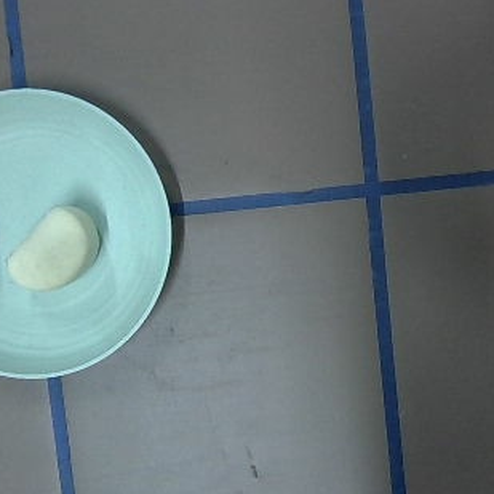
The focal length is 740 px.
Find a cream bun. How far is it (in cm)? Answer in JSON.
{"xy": [55, 248], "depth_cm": 49.5}
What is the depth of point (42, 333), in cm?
53.6
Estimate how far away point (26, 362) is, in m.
0.527
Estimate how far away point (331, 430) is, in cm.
53.7
